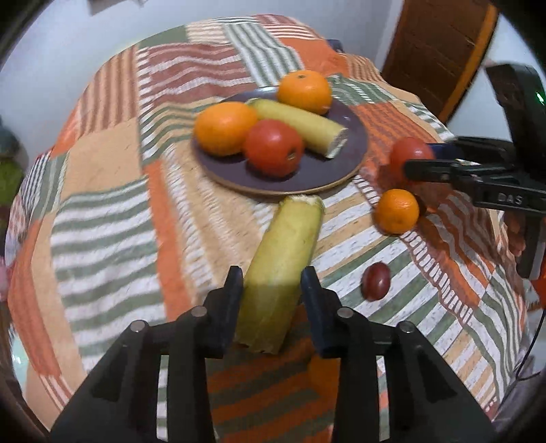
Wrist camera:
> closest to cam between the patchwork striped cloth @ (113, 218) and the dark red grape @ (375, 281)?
Closer: the dark red grape
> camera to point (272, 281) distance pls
Roughly 12.1 centimeters.
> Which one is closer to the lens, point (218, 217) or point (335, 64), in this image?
Point (218, 217) sits closer.
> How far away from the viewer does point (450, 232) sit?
Roughly 14.9 centimeters from the viewpoint.
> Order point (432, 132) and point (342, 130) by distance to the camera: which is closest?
point (342, 130)
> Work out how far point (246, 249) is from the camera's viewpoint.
About 15.5 centimeters.
